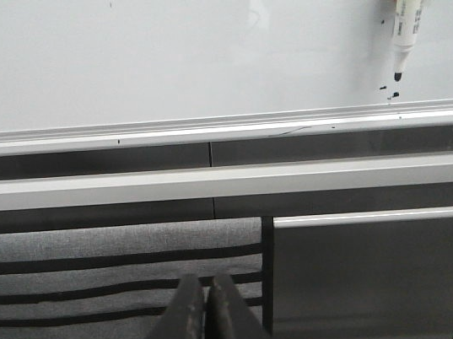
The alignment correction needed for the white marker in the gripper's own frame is thirteen centimetres right and six centimetres up.
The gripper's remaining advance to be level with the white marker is eighteen centimetres.
